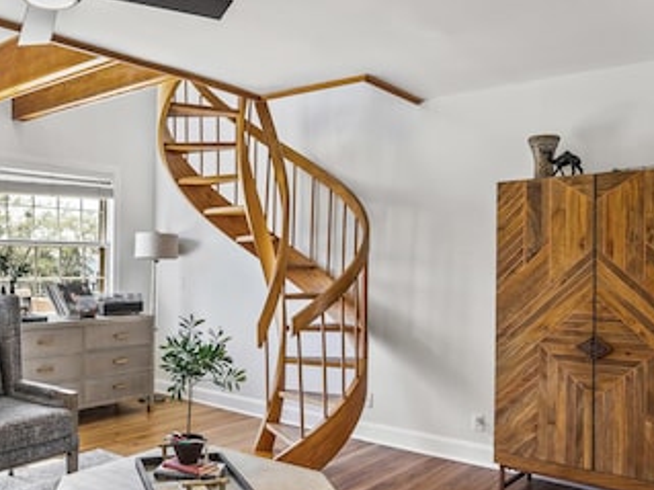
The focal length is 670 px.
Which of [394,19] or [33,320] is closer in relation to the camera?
[394,19]

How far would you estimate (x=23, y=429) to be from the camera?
292 cm

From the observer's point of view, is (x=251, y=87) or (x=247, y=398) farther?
(x=247, y=398)

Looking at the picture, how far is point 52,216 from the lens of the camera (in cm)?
529

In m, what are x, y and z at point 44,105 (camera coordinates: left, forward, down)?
(2.08, 4.65, -1.03)

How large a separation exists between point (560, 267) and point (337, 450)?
5.29 feet

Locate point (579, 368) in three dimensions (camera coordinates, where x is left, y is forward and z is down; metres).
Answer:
(-1.23, 3.65, 0.63)

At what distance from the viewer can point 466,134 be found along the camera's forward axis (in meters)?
4.52

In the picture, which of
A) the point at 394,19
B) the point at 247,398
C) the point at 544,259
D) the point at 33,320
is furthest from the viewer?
the point at 247,398

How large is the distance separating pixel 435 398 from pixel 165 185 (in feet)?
10.1

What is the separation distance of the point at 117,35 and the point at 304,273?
2.28 metres

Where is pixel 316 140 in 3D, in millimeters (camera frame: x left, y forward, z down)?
(103, 5129, -783)

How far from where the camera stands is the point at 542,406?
3.73 m

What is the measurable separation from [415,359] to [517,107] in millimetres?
1718

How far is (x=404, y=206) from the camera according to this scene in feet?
15.5

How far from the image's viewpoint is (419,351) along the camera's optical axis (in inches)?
184

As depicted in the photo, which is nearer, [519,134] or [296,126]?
[519,134]

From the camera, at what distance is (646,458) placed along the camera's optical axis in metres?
3.47

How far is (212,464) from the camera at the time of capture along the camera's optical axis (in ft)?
8.07

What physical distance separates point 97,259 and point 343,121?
97.9 inches

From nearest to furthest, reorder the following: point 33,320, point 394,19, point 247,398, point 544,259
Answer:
point 394,19 < point 544,259 < point 33,320 < point 247,398

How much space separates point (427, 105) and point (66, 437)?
10.2 feet

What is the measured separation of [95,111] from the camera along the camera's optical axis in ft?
18.1
